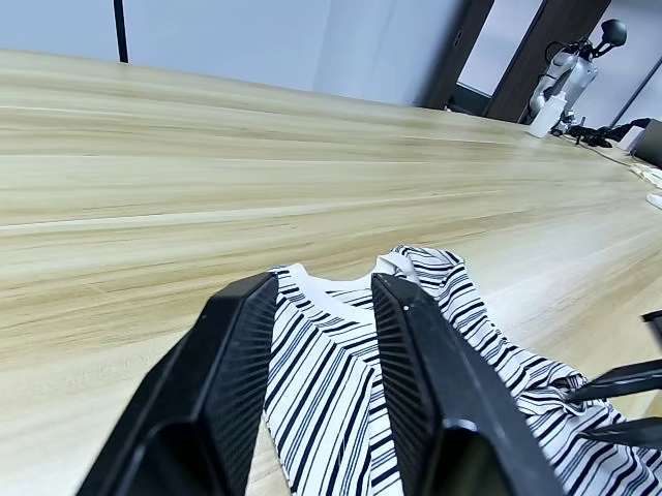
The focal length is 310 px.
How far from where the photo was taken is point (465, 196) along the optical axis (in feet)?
1.941

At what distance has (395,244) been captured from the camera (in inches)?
15.96

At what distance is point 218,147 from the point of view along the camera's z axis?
1.550 ft

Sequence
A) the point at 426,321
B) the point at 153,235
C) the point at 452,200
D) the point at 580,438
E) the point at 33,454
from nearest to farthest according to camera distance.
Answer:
the point at 426,321 < the point at 33,454 < the point at 580,438 < the point at 153,235 < the point at 452,200

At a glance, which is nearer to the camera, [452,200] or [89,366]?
[89,366]

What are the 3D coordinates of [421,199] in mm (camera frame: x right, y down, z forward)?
(150, -112, 532)

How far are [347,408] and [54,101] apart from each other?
1.856ft

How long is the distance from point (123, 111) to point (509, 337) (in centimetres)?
60.4

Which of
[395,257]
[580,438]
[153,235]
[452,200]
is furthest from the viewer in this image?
[452,200]

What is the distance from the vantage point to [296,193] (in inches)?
17.11

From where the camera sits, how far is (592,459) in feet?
0.770

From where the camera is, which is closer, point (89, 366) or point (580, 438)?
point (89, 366)

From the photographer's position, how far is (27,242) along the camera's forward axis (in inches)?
9.93

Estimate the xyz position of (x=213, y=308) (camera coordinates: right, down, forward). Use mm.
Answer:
(-28, 10, 72)

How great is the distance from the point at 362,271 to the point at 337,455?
19.1 centimetres

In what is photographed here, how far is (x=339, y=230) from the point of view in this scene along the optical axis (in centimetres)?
39.4

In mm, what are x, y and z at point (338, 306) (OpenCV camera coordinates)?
(5, 38, 290)

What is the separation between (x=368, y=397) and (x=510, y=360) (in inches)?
5.78

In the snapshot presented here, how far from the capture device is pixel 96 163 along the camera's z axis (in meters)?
0.356

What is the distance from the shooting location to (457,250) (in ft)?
1.428

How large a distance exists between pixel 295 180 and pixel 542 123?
1450 millimetres

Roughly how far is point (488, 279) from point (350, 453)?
292 mm
